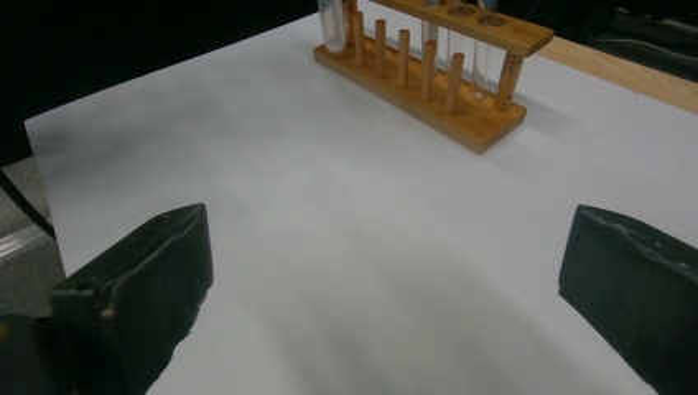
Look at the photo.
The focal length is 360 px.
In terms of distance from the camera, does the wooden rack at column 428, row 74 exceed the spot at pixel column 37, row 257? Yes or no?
No.
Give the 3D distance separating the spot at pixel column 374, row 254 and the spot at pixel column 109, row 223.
21.5 cm.
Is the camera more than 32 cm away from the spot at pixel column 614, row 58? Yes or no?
Yes.
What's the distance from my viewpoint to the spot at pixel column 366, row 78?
37.6 cm.
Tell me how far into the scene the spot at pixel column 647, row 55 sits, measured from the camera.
149.6 cm.
